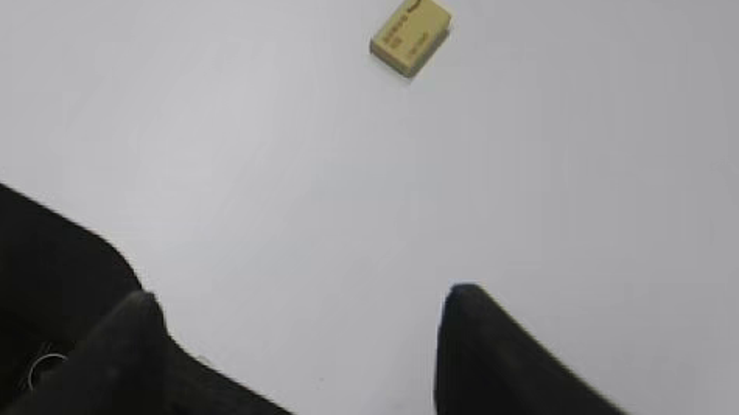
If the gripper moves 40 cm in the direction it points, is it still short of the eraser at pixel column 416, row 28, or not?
Nope

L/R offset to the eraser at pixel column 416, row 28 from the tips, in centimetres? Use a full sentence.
The off-center distance of the eraser at pixel column 416, row 28 from the gripper centerline is 5 cm right.

